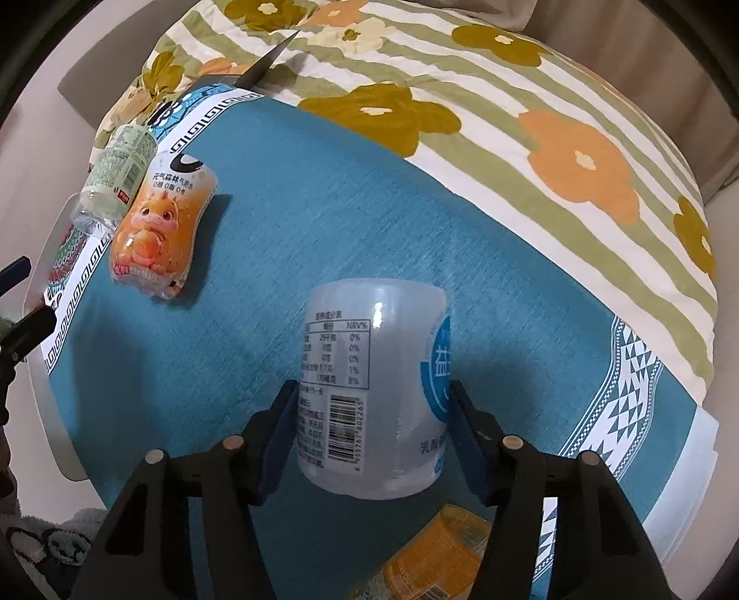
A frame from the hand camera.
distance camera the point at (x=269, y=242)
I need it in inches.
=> about 6.6 inches
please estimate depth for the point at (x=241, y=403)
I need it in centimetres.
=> about 14.8 centimetres
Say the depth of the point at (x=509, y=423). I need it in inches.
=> about 5.2 inches
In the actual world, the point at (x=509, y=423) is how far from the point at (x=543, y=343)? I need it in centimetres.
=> about 4.9 centimetres
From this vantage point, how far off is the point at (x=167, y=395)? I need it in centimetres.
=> about 15.3 centimetres
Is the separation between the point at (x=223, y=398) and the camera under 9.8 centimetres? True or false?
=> false
